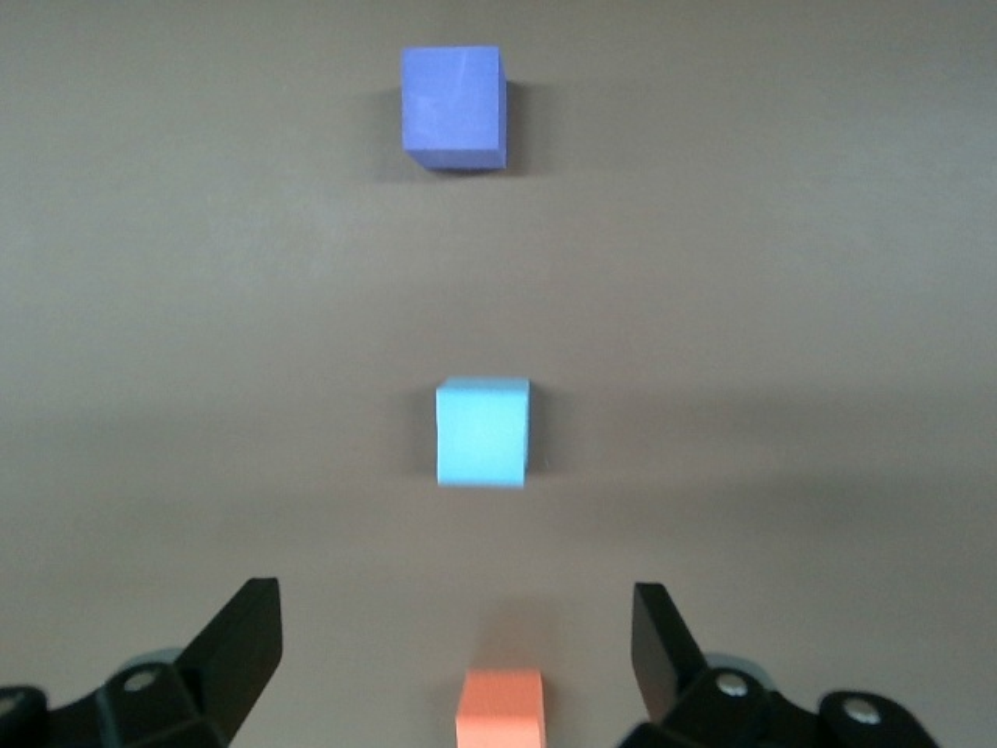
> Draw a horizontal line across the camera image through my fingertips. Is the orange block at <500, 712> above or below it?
Below.
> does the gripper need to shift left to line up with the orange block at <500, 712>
No.
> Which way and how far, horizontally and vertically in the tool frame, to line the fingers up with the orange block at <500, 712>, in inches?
Right: 0.5 inches, then down: 8.7 inches.
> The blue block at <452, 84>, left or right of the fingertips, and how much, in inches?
Left: 0.7 inches.
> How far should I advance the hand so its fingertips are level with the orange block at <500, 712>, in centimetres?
Approximately 25.6 centimetres.
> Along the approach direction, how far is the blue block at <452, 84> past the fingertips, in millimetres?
Approximately 228 millimetres.
